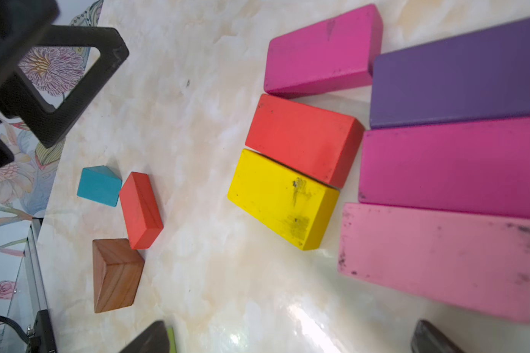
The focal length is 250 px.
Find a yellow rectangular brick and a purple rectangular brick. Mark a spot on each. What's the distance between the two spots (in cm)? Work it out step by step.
Yellow rectangular brick: pixel (292, 202), depth ≈ 12.4 cm
Purple rectangular brick: pixel (509, 69), depth ≈ 8.0 cm
Offset across the image ≈ 7.9 cm
Depth offset = 12.4 - 8.0 = 4.4 cm
Distance = √(offset across the image² + depth offset²) = √(7.9² + 4.4²) = 9.0 cm
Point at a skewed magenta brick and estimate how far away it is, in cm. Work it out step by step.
Pixel: (322, 57)
Edge pixels: (266, 63), (381, 42)
Size in the image = √((381 - 266)² + (63 - 42)²) = 117 px
True size ≈ 6.1 cm
Distance from the camera = focal length · true size / size in the image = 250 · 6.1 / 117 = 13.0 cm
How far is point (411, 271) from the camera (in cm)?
9.0
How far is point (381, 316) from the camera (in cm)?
10.8
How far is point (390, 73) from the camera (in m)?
0.10
